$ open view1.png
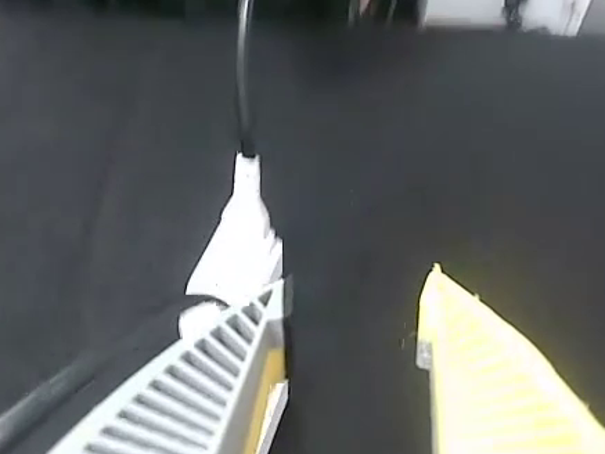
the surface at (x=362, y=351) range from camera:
25.7cm
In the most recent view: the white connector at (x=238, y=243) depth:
26.6cm
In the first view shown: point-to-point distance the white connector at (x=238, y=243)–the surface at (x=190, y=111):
13.5cm
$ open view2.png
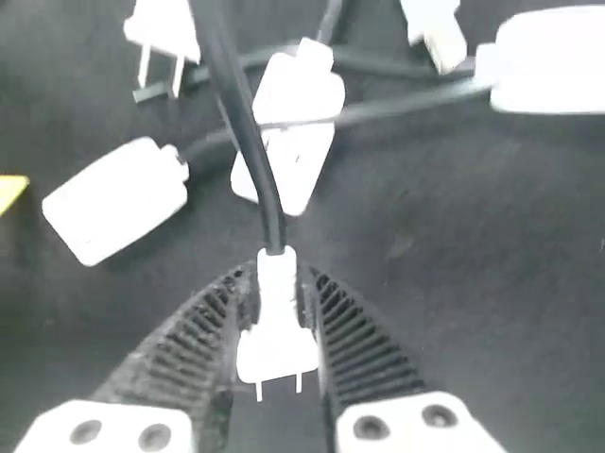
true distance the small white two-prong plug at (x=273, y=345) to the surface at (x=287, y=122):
8.2cm
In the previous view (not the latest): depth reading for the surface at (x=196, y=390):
10.0cm
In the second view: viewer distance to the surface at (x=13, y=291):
19.2cm
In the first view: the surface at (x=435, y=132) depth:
36.4cm
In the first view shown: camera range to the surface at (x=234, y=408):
9.5cm
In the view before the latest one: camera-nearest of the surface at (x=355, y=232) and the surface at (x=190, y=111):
the surface at (x=355, y=232)
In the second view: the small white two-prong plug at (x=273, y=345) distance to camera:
12.2cm
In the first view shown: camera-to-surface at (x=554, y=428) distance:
8.8cm
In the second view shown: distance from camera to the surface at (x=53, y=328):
19.9cm
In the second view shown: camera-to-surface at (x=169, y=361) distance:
9.0cm
